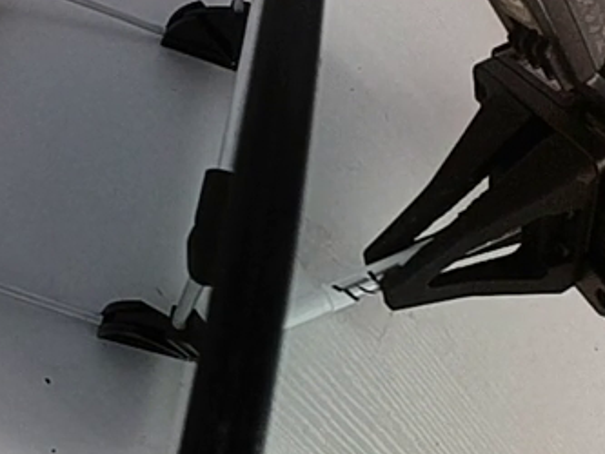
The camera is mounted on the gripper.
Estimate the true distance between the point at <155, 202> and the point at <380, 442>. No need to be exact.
Around 16 centimetres, point to point.
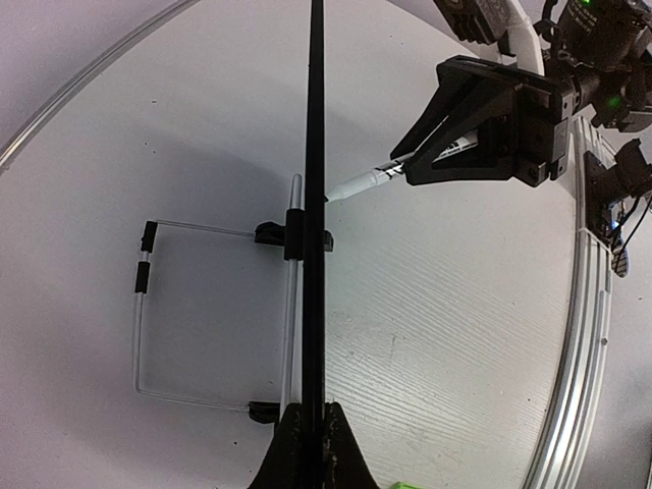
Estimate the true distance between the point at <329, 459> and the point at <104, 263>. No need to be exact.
Around 29 centimetres, point to point.
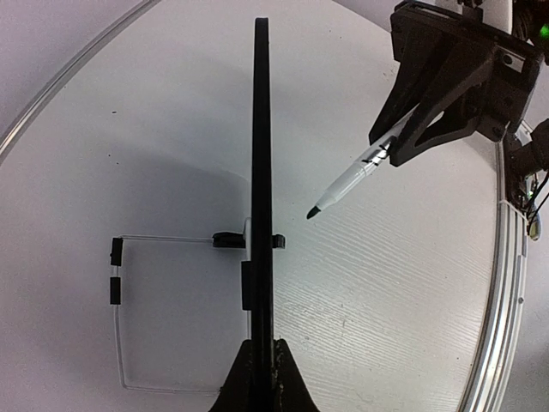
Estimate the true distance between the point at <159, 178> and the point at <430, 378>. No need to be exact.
Around 42 centimetres, point to point.
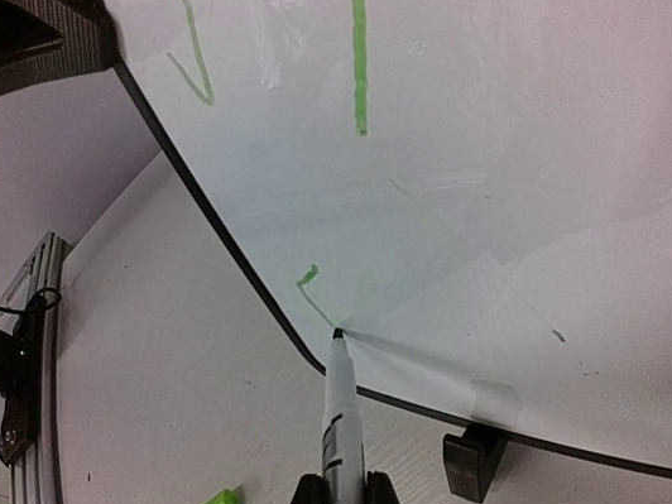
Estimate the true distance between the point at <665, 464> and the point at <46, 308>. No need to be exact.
Around 53 centimetres, point to point.
